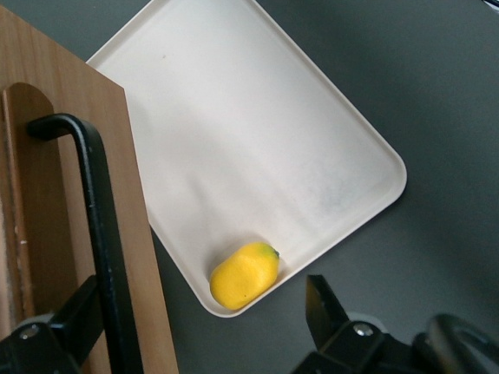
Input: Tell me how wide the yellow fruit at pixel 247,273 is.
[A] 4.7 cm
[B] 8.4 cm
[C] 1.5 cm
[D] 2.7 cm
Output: [A] 4.7 cm
